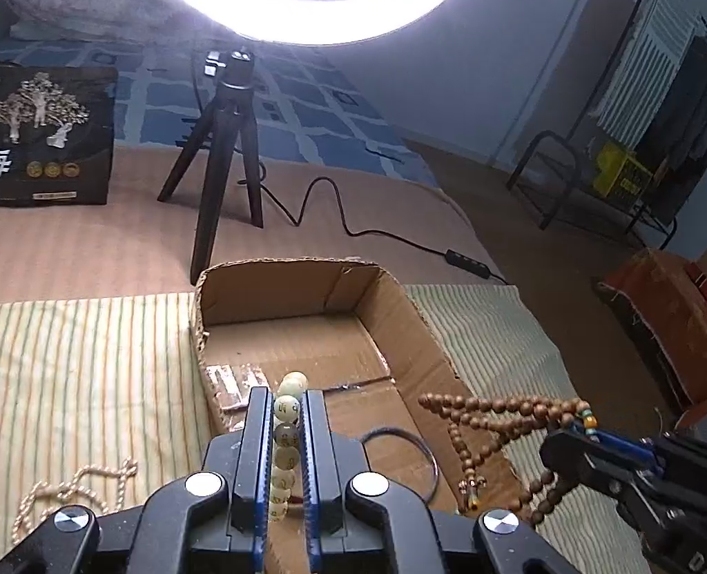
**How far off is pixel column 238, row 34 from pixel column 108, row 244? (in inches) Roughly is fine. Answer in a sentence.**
That's roughly 9 in.

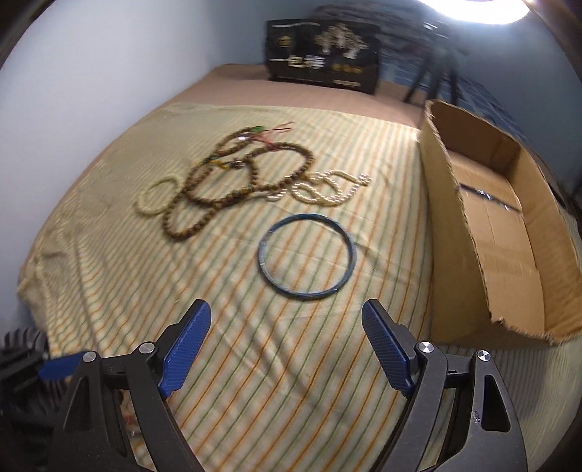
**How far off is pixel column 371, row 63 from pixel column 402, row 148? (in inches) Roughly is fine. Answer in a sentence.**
That's roughly 8 in.

